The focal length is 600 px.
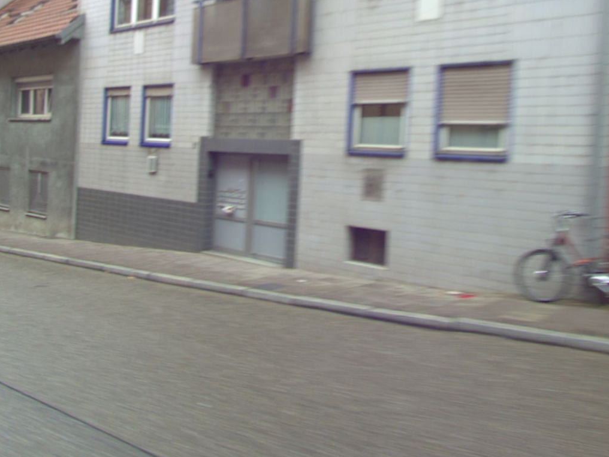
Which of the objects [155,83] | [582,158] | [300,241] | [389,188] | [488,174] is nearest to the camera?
[582,158]

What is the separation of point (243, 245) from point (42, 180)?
760 cm

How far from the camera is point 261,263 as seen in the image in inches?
448

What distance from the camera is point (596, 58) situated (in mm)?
7515

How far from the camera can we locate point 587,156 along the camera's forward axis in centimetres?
768

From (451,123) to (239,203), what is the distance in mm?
4643

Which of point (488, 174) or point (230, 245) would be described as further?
point (230, 245)

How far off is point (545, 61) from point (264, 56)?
4.83 m

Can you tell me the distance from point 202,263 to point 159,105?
3.93 m

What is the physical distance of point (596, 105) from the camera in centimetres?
758

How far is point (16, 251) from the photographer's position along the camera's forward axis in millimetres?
13699

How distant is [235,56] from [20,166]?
29.6ft

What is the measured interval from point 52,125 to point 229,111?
6.52 meters

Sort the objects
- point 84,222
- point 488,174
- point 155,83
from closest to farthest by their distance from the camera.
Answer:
point 488,174
point 155,83
point 84,222

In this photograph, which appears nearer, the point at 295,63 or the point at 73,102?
the point at 295,63

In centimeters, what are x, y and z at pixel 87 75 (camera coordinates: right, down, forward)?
(-549, -373, 1454)

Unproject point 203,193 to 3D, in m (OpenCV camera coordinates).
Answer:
(-2.07, -0.70, 12.08)

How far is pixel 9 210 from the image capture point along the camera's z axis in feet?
56.6

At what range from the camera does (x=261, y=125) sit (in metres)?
11.2

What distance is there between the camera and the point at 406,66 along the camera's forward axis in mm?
9112

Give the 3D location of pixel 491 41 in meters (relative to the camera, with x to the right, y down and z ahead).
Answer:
(2.59, -2.52, 8.27)

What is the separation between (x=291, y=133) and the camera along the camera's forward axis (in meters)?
10.7

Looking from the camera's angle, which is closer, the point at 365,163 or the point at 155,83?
the point at 365,163
